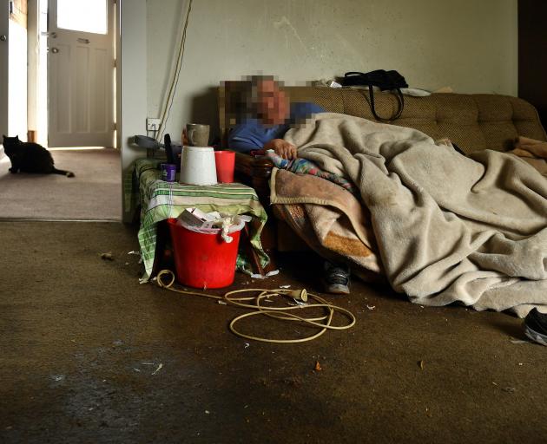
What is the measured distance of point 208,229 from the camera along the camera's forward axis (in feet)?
6.71

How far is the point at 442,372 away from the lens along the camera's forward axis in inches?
59.4

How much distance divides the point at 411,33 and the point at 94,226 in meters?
2.23

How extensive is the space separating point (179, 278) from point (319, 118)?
3.63ft

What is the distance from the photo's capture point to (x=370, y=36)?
11.5ft

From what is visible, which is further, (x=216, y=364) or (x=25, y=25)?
(x=25, y=25)

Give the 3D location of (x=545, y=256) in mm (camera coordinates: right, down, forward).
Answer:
(927, 117, 1985)

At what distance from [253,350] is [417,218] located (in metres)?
0.83

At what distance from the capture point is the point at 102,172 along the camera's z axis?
5.20 m

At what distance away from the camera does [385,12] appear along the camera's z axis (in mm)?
3516

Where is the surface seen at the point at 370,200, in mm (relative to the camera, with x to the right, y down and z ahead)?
(360, -79, 2166)

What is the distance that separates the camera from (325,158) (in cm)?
234

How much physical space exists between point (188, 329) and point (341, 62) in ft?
7.28

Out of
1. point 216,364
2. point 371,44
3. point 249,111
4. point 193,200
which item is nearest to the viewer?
point 216,364

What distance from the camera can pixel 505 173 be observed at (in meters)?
2.43

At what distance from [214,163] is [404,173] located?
0.76 meters

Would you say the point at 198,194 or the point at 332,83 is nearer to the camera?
the point at 198,194

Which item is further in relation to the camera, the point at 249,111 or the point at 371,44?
the point at 371,44

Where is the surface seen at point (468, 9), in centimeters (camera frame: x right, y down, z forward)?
(124, -136, 372)

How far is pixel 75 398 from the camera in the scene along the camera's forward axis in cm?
130

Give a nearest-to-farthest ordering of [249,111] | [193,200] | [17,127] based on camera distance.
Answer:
[193,200] < [249,111] < [17,127]

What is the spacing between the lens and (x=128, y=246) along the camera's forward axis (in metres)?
2.79

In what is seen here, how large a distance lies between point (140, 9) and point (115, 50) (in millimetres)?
4033
